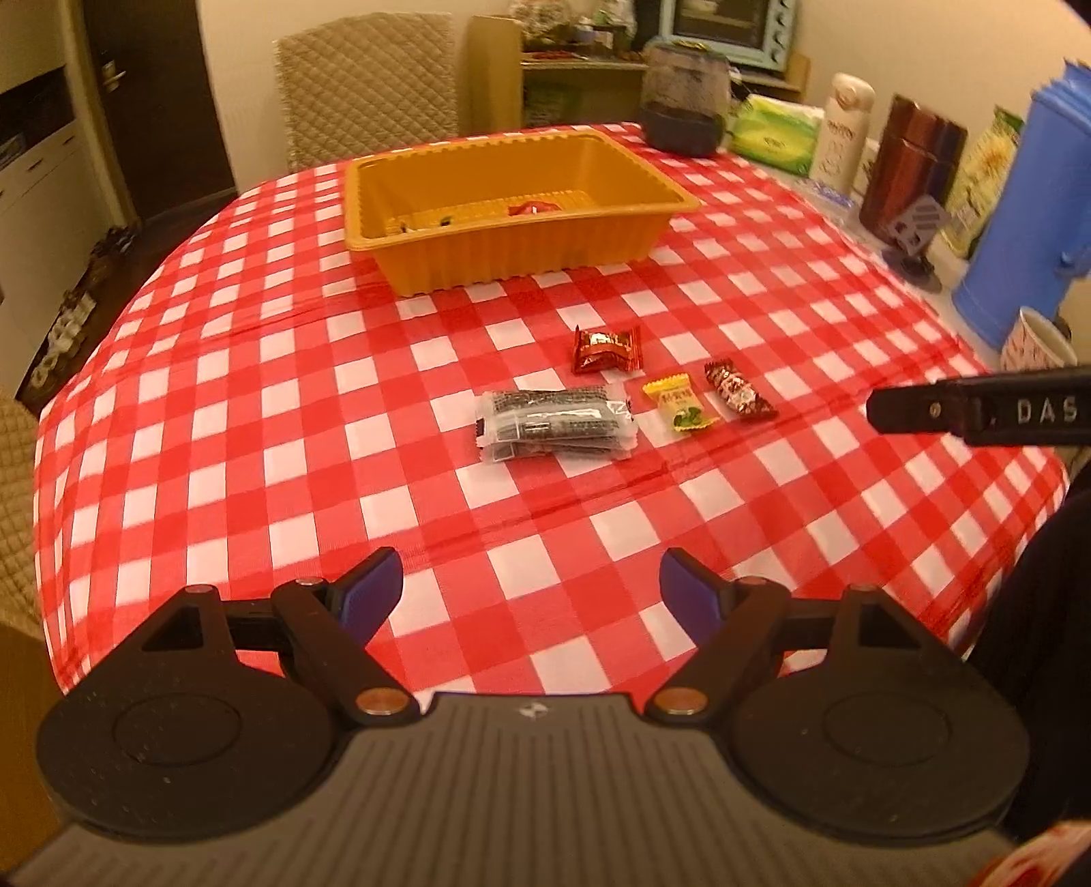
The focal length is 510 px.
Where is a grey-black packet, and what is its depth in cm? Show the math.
Position in the image: (554, 425)
Endpoints: (477, 425), (634, 421)
Apparent span = √((634 - 477)² + (425 - 421)²) = 157 px
Physical span ≈ 8.7 cm
Distance = focal length × physical span / apparent span = 510 × 8.7 / 157 = 28.3 cm
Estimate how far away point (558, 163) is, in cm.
49.1
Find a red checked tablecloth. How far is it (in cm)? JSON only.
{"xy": [239, 410], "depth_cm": 30.4}
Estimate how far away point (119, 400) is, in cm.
30.5
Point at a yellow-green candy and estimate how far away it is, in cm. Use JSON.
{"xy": [680, 404], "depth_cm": 29.6}
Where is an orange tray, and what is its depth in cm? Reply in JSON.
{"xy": [505, 236], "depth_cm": 35.0}
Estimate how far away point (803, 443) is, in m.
0.290
